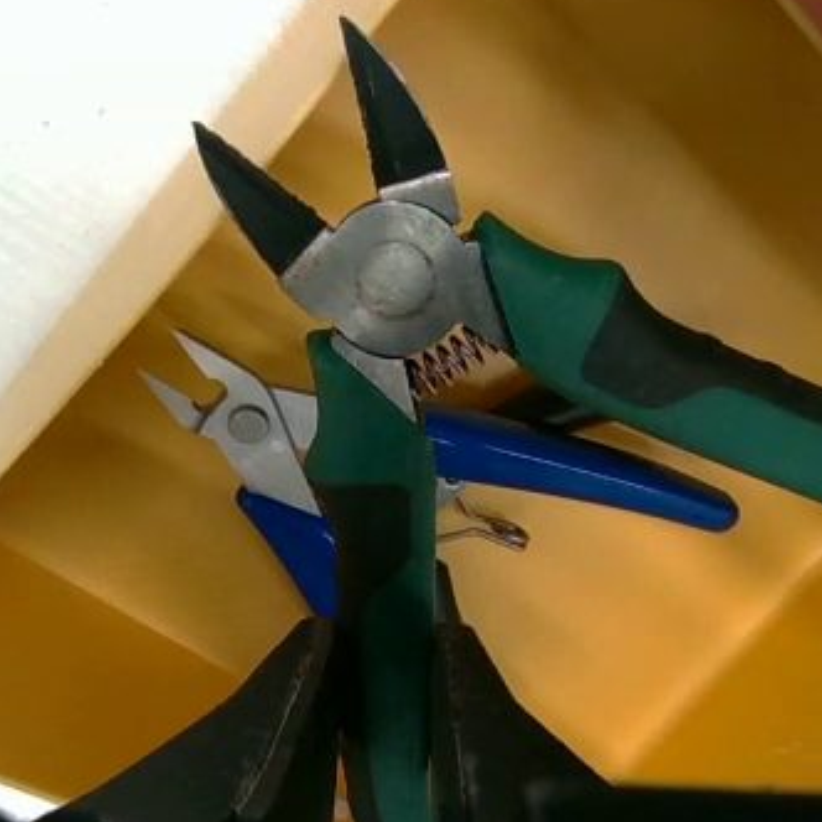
Input: In 3D, how far are the fingertips from the shared yellow drawer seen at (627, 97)?
Output: Something like 11.9 cm.
Input: Are the gripper fingertips closer than 3 cm to the blue pliers seen at (263, 424)?
Output: Nope
Input: My fingers vs the green pliers seen at (407, 288): how far apart, left to right?
Output: Something like 0.4 cm to the right.
Input: What forward advance puts the fingertips level with the green pliers seen at (407, 288)?
Output: Roughly 1.1 cm.
